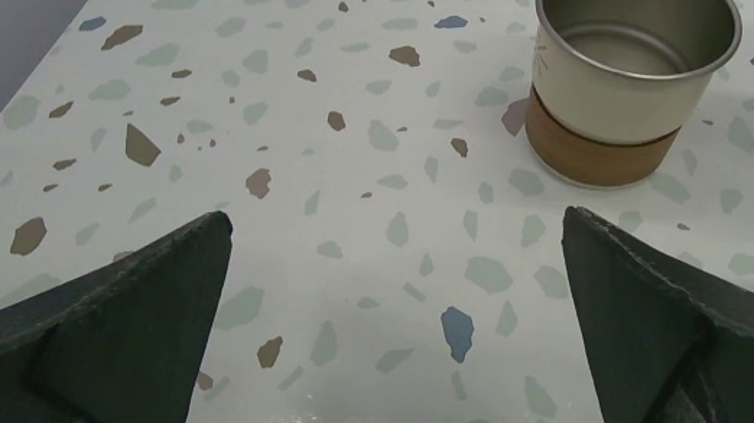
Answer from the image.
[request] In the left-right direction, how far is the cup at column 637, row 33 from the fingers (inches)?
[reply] 4.2 in to the right or so.
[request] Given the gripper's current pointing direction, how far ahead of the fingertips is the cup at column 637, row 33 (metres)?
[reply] Roughly 0.129 m ahead of the tips.
